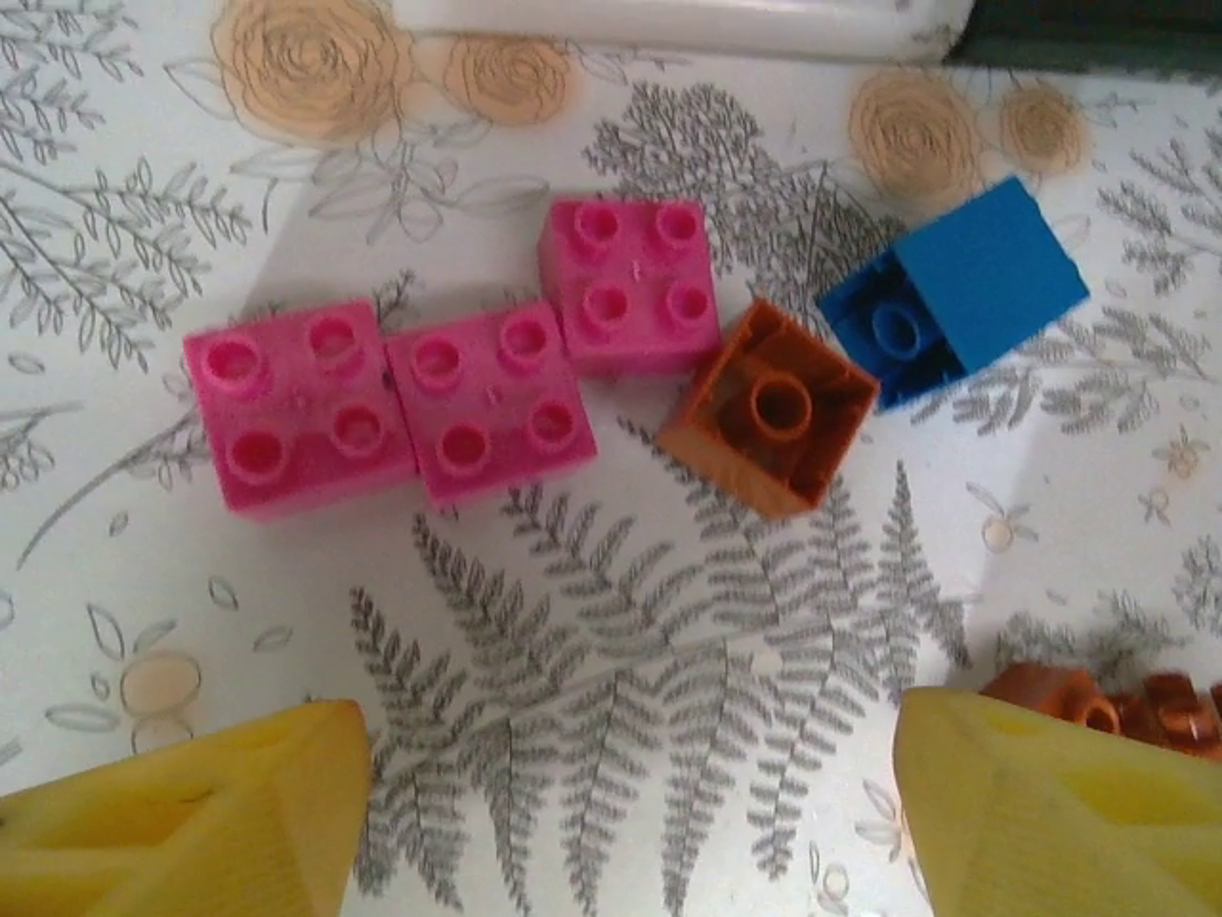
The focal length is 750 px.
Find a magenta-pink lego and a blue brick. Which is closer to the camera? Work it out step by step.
Magenta-pink lego: at (298, 402), depth ≈ 12.6 cm
Blue brick: at (982, 277), depth ≈ 15.1 cm
Compare the depths: 12.6 < 15.1
Closer: magenta-pink lego
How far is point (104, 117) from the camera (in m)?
0.145
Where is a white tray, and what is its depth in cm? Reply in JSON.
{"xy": [860, 29], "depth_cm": 15.6}
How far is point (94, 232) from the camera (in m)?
0.141
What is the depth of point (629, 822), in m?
0.147
